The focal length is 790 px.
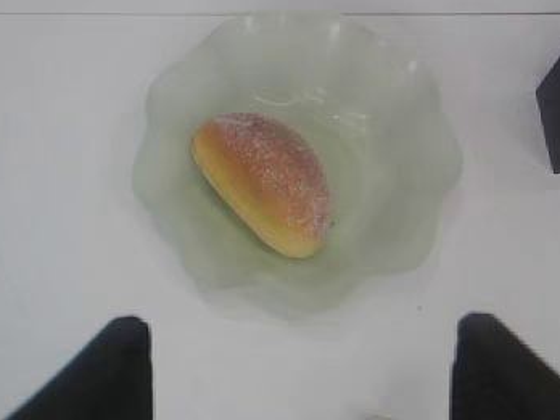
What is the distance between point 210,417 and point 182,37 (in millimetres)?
288

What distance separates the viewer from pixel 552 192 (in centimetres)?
58.4

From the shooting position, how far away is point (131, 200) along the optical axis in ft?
1.872

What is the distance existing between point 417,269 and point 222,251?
0.139 m

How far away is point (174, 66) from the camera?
544 millimetres

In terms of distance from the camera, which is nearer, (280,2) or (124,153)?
(124,153)

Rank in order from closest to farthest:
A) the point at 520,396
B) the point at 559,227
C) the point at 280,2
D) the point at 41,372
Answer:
the point at 520,396 → the point at 41,372 → the point at 559,227 → the point at 280,2

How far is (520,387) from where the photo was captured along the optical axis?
0.095 metres

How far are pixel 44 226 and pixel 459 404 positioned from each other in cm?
48.6

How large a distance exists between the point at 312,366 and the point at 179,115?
0.194 metres

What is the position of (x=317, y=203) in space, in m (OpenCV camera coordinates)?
(0.025, -0.004, 0.520)

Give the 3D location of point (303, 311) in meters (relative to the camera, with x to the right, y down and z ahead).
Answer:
(0.016, 0.069, 0.544)

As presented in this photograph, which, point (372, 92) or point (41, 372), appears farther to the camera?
point (372, 92)

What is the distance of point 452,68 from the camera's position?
2.024ft

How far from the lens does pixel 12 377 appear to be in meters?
0.526

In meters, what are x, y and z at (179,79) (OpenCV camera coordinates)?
(-0.070, -0.091, 0.545)

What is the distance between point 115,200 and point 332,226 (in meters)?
0.157

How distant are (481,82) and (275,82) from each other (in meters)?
0.164

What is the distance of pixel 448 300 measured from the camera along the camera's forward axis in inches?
21.79

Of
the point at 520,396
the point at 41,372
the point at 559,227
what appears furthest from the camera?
the point at 559,227

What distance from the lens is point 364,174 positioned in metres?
0.579

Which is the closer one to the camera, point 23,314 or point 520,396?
point 520,396

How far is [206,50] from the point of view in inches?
21.68
